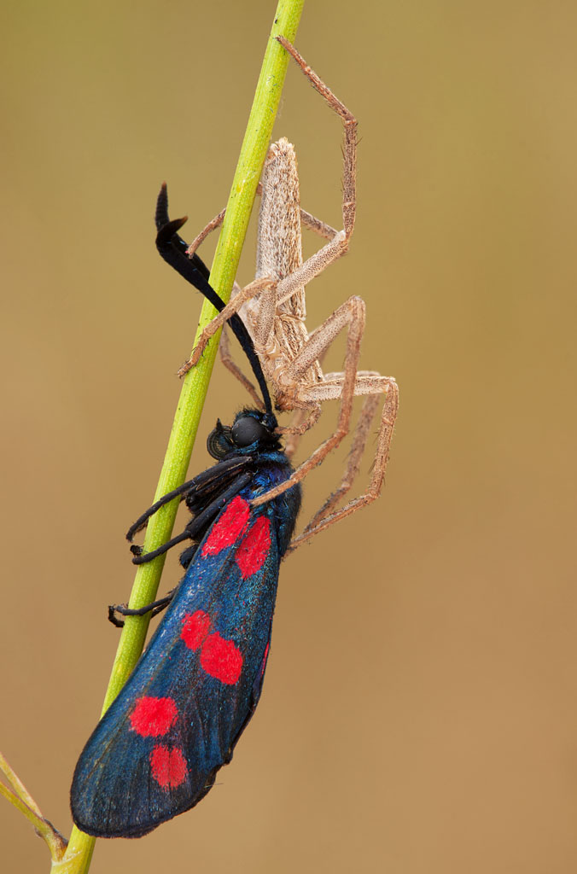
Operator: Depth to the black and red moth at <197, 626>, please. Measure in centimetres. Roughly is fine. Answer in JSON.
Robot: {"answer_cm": 4}
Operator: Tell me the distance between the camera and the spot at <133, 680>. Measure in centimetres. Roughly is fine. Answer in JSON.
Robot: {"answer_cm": 4}
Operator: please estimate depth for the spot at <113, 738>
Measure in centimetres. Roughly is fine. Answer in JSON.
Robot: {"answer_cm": 4}
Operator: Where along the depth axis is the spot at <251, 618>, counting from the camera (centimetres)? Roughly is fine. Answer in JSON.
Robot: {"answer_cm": 4}
